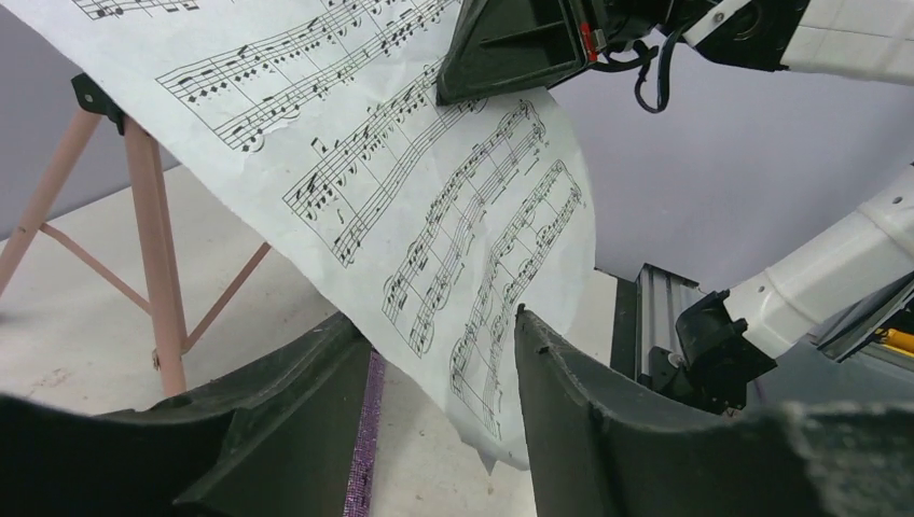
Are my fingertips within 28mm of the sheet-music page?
Nope
